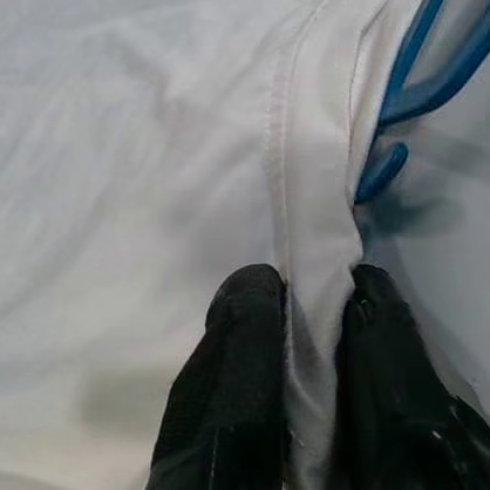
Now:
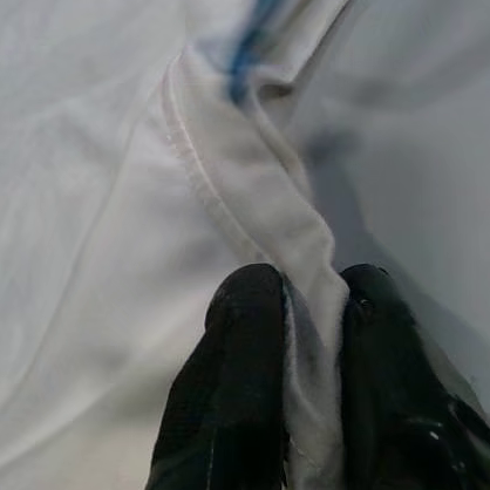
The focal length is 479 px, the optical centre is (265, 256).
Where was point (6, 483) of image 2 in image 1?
[4, 348]
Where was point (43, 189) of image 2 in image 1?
[82, 97]
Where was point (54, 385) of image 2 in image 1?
[65, 268]
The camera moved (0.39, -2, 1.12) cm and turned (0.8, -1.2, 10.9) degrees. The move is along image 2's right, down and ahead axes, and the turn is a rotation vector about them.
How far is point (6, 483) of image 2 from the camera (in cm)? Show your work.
In image 1: (4, 348)
Lens distortion: small
Corrected for the turn = (4, 348) rotated by (-0.8, 1.2, -10.9) degrees = (38, 400)
Shift in y = 400 − 483 = -83 px
Pixels from centre = 400 − 256 = 144 px
Depth = (focal length × move down − pixels from centre × move ahead) ÷ shift = (479 × (-2) − 144 × 1.12) ÷ (-83) = (-958 − 161.28) ÷ (-83) = -1119.28 ÷ (-83) = 13.5 cm
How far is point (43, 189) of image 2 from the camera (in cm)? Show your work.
In image 1: (82, 97)
Lens distortion: small
Corrected for the turn = (82, 97) rotated by (-0.8, 1.2, -10.9) degrees = (68, 142)
Shift in y = 142 − 189 = -47 px
Pixels from centre = 142 − 256 = -114 px
Depth = (focal length × move down − pixels from centre × move ahead) ÷ shift = (479 × (-2) − (-114) × 1.12) ÷ (-47) = (-958 − (-127.68)) ÷ (-47) = -830.32 ÷ (-47) = 17.7 cm
